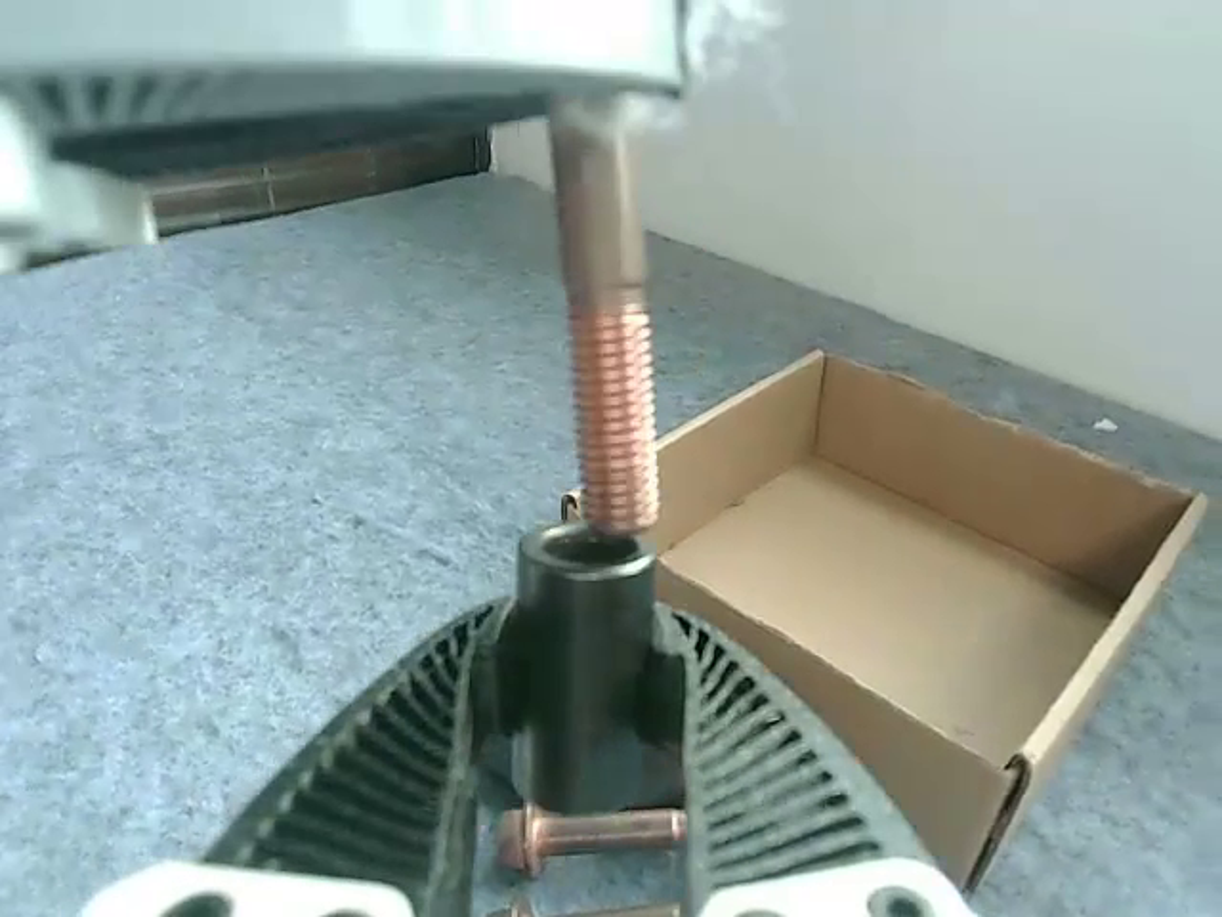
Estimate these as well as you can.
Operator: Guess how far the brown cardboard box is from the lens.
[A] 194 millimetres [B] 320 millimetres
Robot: [B] 320 millimetres
